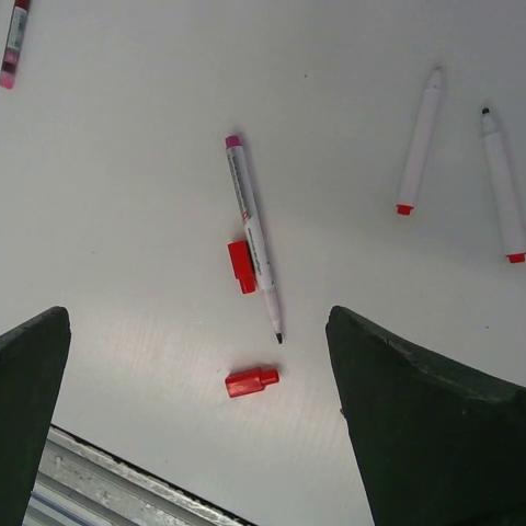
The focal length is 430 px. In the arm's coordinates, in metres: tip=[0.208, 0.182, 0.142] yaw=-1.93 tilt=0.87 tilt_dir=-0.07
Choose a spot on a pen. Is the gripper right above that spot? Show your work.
Pen: at (235, 150)
Where the gripper would land: (262, 276)
Gap right in the picture ≈ -0.018 m
Gap up in the picture ≈ 0.080 m
Picture right, in the arm's axes = (cos(yaw), sin(yaw)) = (cos(-1.93), sin(-1.93)) = (-0.352, -0.936)
Picture up, in the arm's axes = (-sin(yaw), cos(yaw)) = (0.936, -0.352)
Move = gap right × picture right + gap up × picture up = -0.018 × (-0.352, -0.936) + 0.080 × (0.936, -0.352) = (0.081, -0.011) m
Goal = tip + move = (0.208, 0.182) + (0.081, -0.011) = (0.289, 0.171) m
Length of the move = √(0.081² + (-0.011)²) = 0.082 m
Lined up (within 0.02 m)? 0.082 ≥ 0.02, so no
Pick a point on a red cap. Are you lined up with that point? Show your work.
Red cap: at (247, 382)
Where the gripper would land: (262, 276)
Gap right in the picture ≈ -0.008 m
Gap up in the picture ≈ -0.069 m
Picture right, in the arm's axes = (cos(yaw), sin(yaw)) = (cos(-1.93), sin(-1.93)) = (-0.352, -0.936)
Picture up, in the arm's axes = (-sin(yaw), cos(yaw)) = (0.936, -0.352)
Move = gap right × picture right + gap up × picture up = -0.008 × (-0.352, -0.936) + (-0.069) × (0.936, -0.352) = (-0.062, 0.032) m
Goal = tip + move = (0.208, 0.182) + (-0.062, 0.032) = (0.146, 0.214) m
Length of the move = √((-0.062)² + 0.032²) = 0.070 m
Lined up (within 0.02 m)? 0.070 ≥ 0.02, so no
